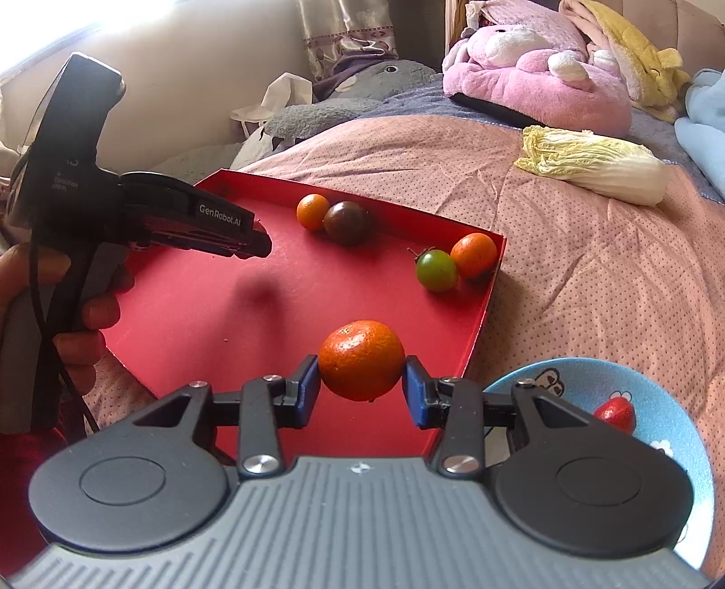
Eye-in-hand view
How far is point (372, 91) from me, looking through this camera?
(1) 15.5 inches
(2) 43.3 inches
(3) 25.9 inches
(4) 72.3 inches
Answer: 2
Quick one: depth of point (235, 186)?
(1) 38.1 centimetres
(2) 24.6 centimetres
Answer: 1
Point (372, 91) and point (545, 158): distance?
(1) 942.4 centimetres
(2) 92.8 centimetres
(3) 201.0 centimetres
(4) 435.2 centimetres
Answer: 2
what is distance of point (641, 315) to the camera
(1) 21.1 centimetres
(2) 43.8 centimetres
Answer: 1
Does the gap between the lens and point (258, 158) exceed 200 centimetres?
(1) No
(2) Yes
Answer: 1
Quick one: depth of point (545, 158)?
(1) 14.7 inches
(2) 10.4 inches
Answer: 1
